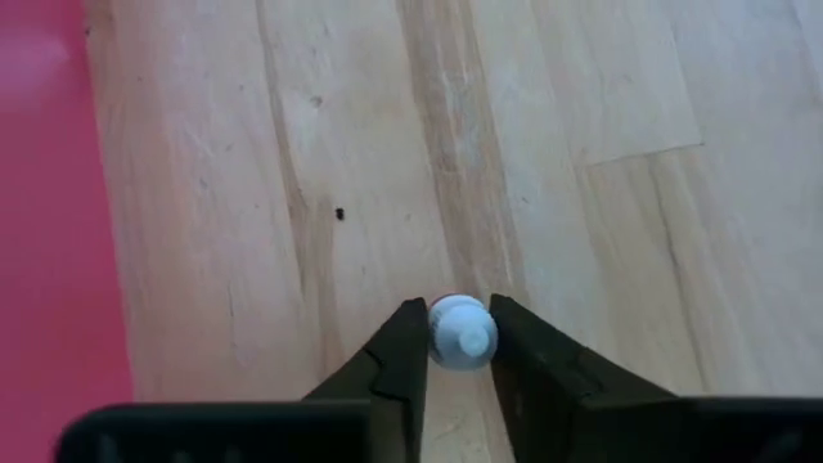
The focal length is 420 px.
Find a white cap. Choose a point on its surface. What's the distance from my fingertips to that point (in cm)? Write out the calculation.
Where the fingertips would meet: at (453, 308), depth ≈ 11.0 cm
White cap: at (461, 331), depth ≈ 8.9 cm
Forward = object depth − fingertip depth = 8.9 − 11.0 = -2.1 cm
Right of the fingertips ≈ 0.0 cm
Down from the fingertips ≈ 0.1 cm
Distance = √(forward² + right² + down²) = √((-2.1)² + 0.0² + 0.1²) = 2.1 cm
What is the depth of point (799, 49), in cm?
15.2
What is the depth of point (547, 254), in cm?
13.8
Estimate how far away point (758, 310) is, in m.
0.138
